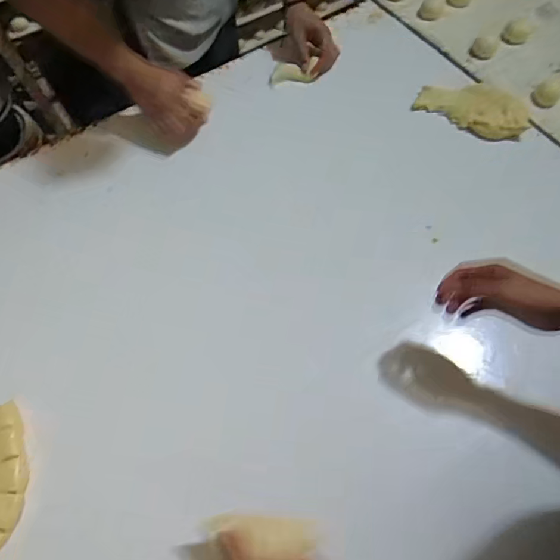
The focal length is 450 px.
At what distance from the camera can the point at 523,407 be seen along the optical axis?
59.4 cm

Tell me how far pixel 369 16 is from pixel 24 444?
3.344 ft

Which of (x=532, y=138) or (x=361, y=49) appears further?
(x=361, y=49)

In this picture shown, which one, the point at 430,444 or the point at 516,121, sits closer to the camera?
the point at 430,444

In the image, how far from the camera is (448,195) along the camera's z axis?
0.869 m

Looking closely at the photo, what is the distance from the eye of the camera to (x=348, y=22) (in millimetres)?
972

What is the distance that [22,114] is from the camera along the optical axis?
4.751 ft

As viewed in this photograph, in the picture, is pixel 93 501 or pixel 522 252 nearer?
pixel 93 501

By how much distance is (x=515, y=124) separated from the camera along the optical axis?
0.785 metres

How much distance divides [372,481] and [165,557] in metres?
0.284

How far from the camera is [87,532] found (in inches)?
21.45

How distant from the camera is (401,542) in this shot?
0.591 meters

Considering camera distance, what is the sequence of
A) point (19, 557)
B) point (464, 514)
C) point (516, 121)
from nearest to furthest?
point (19, 557)
point (464, 514)
point (516, 121)

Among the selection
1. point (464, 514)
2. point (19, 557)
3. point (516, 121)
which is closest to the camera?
point (19, 557)

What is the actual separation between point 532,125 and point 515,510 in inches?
24.10

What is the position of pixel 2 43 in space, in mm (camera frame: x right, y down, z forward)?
(-789, -671, 1292)

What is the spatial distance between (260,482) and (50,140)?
144.6cm

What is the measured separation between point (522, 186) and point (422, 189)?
0.570 ft

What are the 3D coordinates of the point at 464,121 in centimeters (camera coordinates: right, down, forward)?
(32.9, -28.1, 80.8)

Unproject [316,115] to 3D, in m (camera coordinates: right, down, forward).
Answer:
(0.072, -0.330, 0.911)

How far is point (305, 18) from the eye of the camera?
839 mm

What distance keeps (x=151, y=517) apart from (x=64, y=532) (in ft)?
0.326

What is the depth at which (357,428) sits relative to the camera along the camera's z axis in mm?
666
